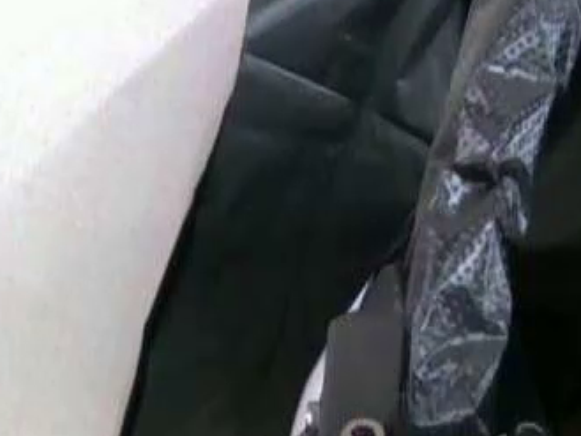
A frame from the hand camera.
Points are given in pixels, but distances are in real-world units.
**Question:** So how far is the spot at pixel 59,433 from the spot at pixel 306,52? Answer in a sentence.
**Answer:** The straight-line distance between the spot at pixel 59,433 and the spot at pixel 306,52 is 243 millimetres.

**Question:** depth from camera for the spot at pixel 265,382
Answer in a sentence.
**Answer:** Relative to the camera, the spot at pixel 265,382 sits at a depth of 330 millimetres.

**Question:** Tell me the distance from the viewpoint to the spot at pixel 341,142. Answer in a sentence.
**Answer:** The spot at pixel 341,142 has a depth from the camera of 294 millimetres.

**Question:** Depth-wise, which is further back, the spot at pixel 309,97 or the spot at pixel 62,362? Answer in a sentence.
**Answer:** Of the spot at pixel 309,97 and the spot at pixel 62,362, the one farther from the camera is the spot at pixel 62,362.

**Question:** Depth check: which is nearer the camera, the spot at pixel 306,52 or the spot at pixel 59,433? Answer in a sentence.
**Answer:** When the spot at pixel 306,52 and the spot at pixel 59,433 are compared by distance to the camera, the closer is the spot at pixel 306,52.

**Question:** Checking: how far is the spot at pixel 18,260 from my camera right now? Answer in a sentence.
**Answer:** The spot at pixel 18,260 sits 341 millimetres from the camera.

